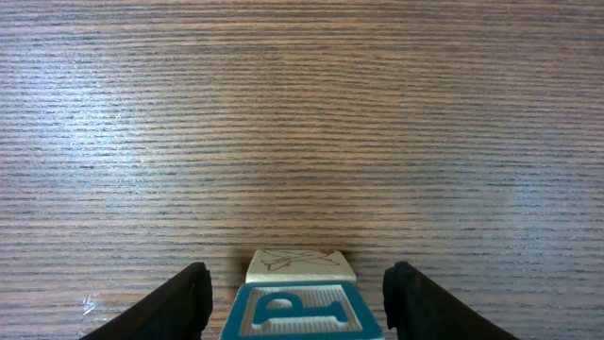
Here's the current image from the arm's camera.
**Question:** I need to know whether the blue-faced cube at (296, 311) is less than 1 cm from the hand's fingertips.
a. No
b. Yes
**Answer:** a

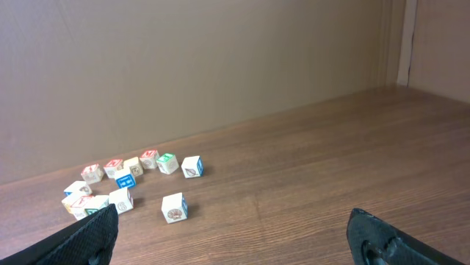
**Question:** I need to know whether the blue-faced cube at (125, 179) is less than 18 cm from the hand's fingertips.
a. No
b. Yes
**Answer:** a

